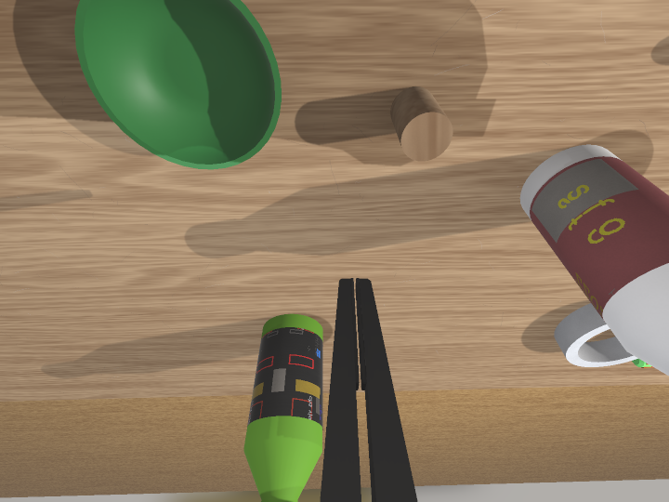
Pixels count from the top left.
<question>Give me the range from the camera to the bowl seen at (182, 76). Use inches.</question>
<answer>6.5 in.</answer>
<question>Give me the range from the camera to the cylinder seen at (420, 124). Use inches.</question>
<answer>6.0 in.</answer>
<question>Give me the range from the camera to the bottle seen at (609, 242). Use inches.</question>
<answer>6.2 in.</answer>
